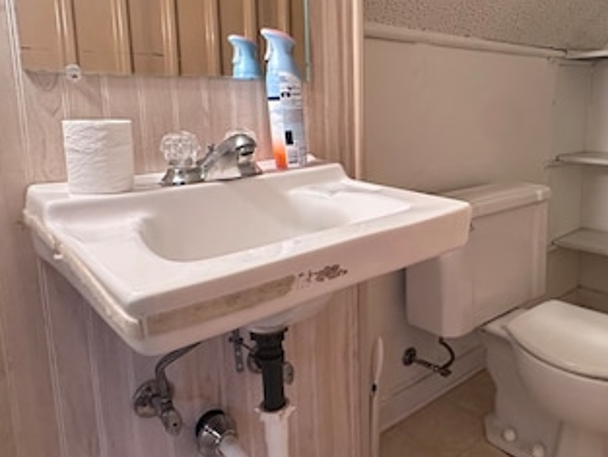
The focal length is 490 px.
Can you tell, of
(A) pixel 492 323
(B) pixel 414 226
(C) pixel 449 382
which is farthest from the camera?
(C) pixel 449 382

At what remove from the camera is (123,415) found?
98 cm

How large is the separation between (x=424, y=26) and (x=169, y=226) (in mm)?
1040

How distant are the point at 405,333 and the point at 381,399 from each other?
0.22 meters

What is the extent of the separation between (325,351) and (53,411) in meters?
0.51

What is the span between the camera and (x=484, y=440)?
62.1 inches

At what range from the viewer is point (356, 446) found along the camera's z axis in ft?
4.25

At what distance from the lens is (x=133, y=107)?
908 mm

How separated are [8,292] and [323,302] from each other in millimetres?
470

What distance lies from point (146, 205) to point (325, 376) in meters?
0.60

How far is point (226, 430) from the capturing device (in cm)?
102

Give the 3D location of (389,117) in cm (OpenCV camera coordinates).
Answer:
(28, -35, 147)

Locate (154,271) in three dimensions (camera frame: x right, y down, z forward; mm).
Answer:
(-152, 43, 594)

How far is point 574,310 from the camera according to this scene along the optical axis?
147 cm

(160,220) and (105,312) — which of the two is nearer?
(105,312)

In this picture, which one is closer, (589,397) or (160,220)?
(160,220)

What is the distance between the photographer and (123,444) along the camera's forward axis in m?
0.99

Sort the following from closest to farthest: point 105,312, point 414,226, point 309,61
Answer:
1. point 105,312
2. point 414,226
3. point 309,61

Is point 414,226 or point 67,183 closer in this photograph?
point 414,226

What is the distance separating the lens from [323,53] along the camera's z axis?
1068 millimetres

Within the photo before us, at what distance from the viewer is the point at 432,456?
1549 mm

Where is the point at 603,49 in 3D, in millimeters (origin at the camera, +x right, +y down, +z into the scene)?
(1349, -805, 1919)

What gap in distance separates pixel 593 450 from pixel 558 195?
1180 mm
